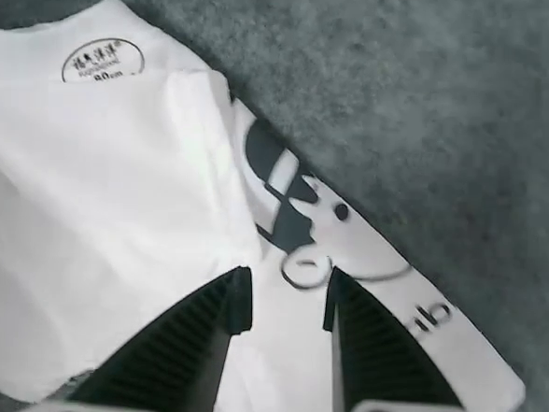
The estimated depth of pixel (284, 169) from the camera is 20.8 centimeters.
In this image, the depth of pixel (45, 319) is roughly 22.1 centimeters.
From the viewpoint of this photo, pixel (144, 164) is 20.3 centimeters away.
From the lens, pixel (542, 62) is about 21.1 centimeters away.
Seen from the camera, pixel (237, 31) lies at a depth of 19.7 centimeters.
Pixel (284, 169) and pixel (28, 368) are 17.2 centimeters apart.
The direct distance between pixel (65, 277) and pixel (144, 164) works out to 7.2 centimeters.
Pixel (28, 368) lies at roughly 22.6 centimeters from the camera.
